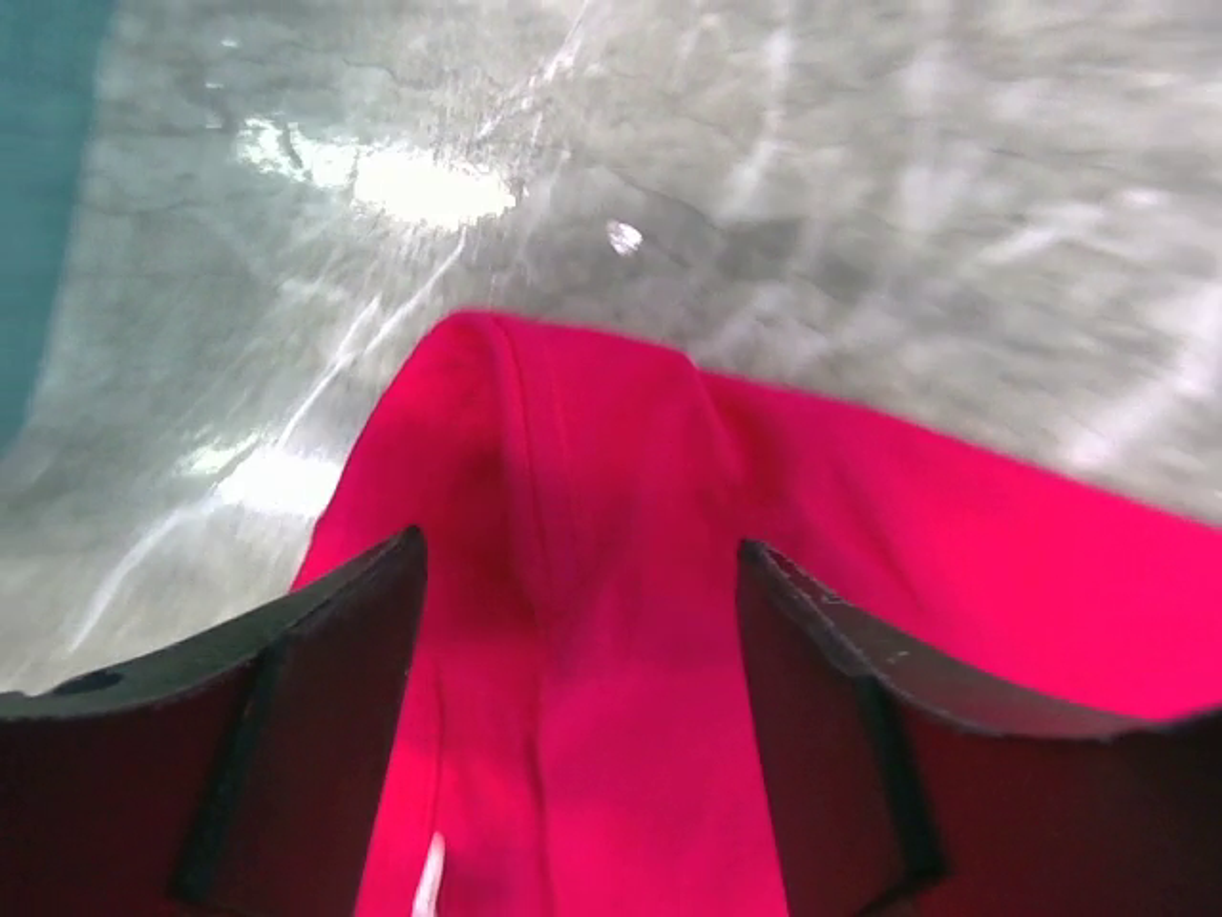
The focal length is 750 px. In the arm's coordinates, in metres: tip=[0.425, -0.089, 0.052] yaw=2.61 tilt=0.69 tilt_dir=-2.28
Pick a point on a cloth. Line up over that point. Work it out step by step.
Cloth: pixel (583, 476)
Spot straight below the gripper: (569, 522)
Error right in the image ≈ 0.003 m
Error up in the image ≈ 0.011 m
Image right, in the arm's axes = (cos(yaw), sin(yaw)) = (cos(2.61), sin(2.61)) = (-0.862, 0.507)
Image up, in the arm's axes = (-sin(yaw), cos(yaw)) = (-0.507, -0.862)
Move = error right * image right + error up * image up = 0.003 * (-0.862, 0.507) + 0.011 * (-0.507, -0.862) = (-0.008, -0.008) m
Goal = tip + move = (0.425, -0.089) + (-0.008, -0.008) = (0.417, -0.097) m
Length of the move = sqrt((-0.008)^2 + (-0.008)^2) = 0.011 m
Lined up before moving (within 0.02 m)? 0.011 < 0.02, so yes
